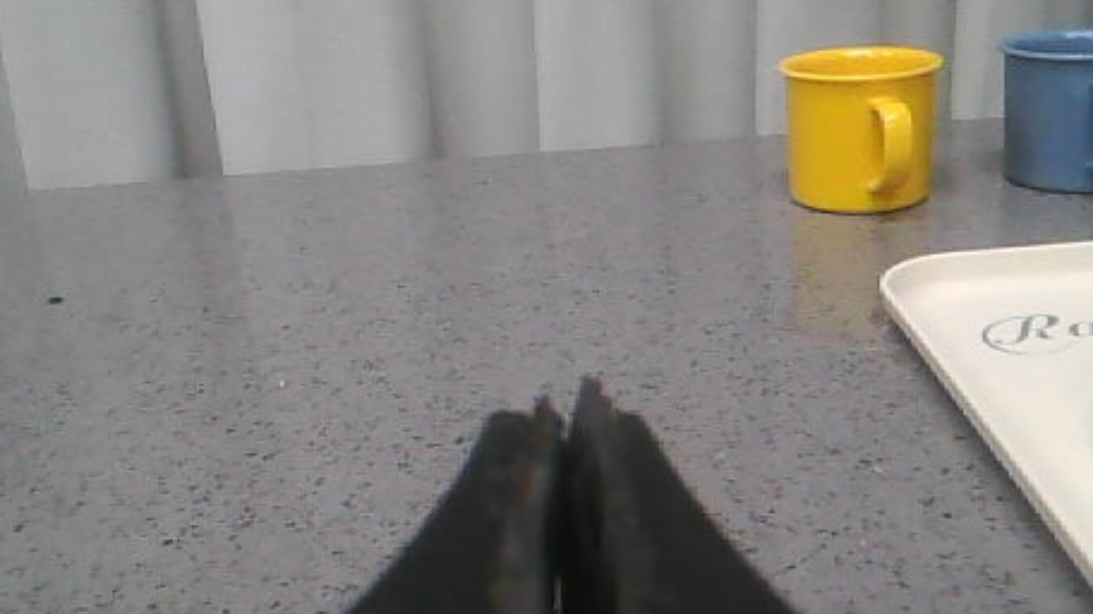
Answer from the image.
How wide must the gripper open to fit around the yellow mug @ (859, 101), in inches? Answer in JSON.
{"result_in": 2.6}
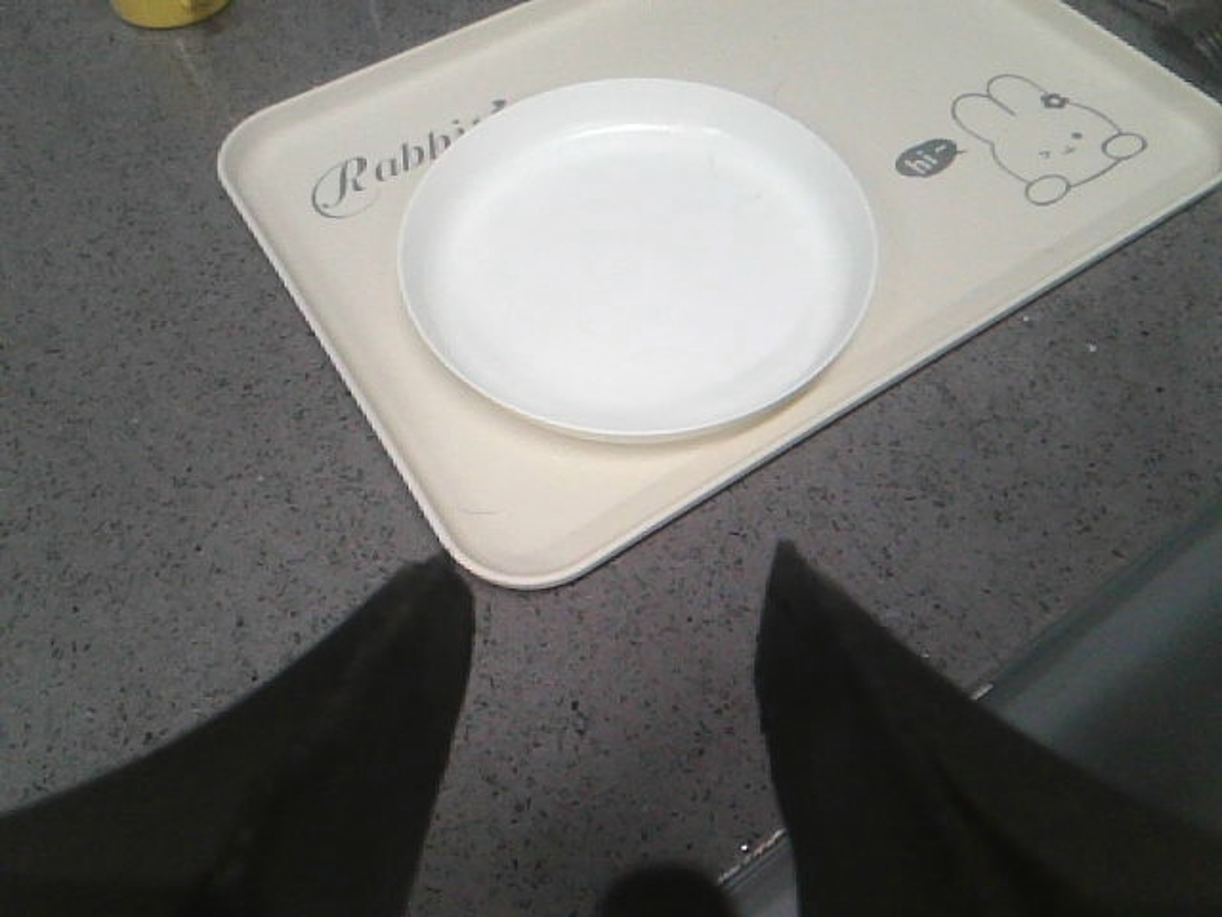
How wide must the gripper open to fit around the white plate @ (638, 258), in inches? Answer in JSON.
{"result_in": 7.2}
